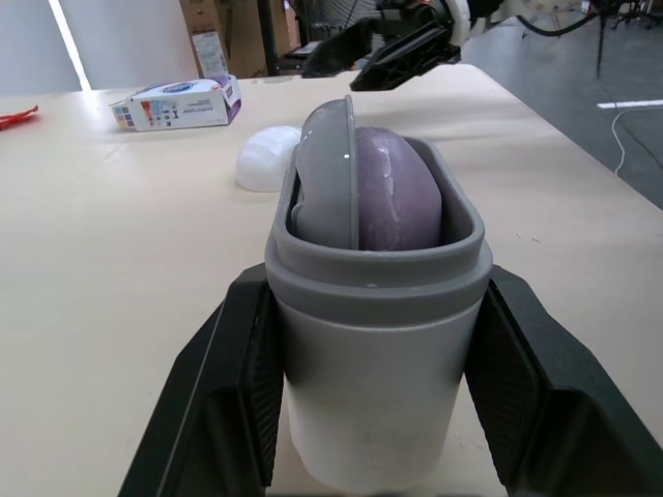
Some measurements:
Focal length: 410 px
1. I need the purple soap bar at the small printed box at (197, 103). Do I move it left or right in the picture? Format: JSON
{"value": "left"}
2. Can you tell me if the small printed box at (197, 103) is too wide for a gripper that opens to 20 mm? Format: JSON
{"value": true}
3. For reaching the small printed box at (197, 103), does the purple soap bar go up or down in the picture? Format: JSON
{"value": "up"}
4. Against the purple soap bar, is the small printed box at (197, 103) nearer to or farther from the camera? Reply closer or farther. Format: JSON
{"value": "farther"}
